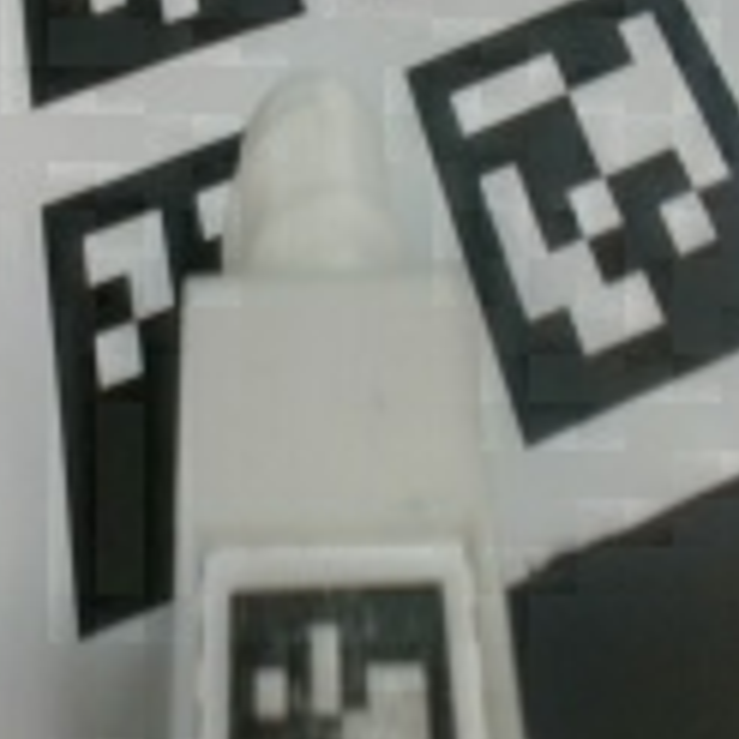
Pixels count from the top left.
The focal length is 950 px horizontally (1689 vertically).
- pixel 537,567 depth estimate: 12.3 cm
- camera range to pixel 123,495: 12.7 cm
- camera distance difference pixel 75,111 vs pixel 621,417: 2.4 cm
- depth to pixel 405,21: 16.5 cm
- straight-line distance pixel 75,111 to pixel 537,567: 8.8 cm
